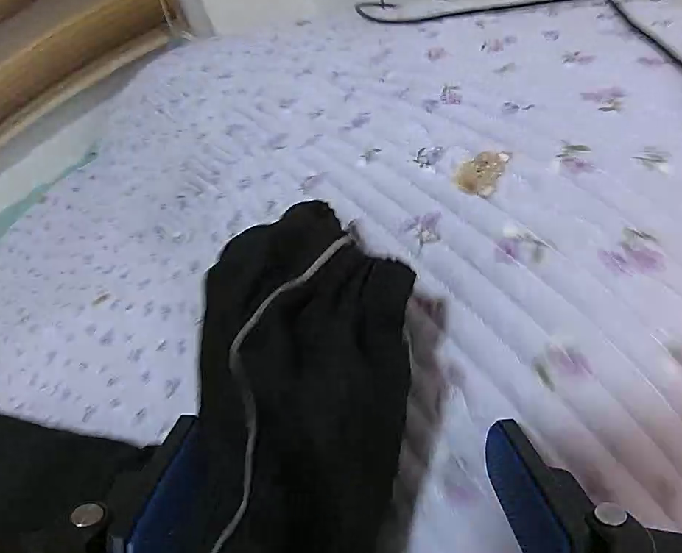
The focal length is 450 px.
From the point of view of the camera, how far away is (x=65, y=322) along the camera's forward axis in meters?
0.444

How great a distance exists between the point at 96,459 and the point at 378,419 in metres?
0.188

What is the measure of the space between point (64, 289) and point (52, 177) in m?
0.451

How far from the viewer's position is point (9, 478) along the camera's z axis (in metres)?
0.213

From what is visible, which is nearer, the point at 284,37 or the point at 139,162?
the point at 284,37

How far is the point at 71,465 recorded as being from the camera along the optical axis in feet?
0.707

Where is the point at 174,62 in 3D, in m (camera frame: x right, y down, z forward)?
(-0.241, -0.315, 0.579)

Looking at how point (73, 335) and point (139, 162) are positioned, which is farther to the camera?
point (139, 162)

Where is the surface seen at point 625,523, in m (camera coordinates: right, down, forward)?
(0.051, 0.043, 0.060)

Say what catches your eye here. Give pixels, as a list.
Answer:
- lilac floral quilt [607,256]

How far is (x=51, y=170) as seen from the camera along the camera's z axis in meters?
0.793

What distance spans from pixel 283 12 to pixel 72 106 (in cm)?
45.8

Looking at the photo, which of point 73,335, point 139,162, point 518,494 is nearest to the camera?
point 518,494

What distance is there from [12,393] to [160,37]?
70.2cm

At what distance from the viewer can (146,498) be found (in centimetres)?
7.1

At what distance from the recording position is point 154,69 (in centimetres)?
61.7

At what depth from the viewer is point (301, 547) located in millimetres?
116

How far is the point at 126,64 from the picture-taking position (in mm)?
759
